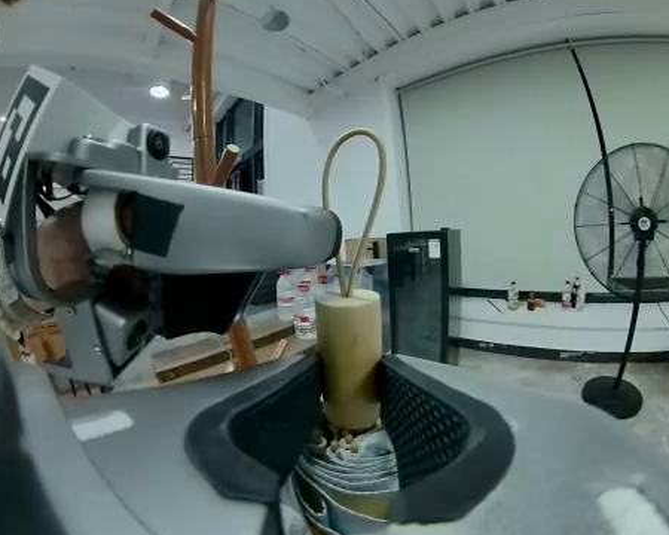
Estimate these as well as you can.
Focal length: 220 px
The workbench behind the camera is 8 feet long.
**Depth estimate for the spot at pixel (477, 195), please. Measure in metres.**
1.60 m

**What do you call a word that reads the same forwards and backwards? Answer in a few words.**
A palindrome

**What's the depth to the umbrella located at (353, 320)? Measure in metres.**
0.10 m

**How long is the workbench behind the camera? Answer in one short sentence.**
The workbench is 8 feet long.

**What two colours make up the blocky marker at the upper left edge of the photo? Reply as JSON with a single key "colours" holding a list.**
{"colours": ["black", "white"]}

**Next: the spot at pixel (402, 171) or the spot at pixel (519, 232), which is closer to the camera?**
the spot at pixel (519, 232)

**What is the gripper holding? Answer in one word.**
Umbrella

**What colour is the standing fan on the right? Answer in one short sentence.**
The standing fan is black.

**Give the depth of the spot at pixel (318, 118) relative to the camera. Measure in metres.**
2.44 m

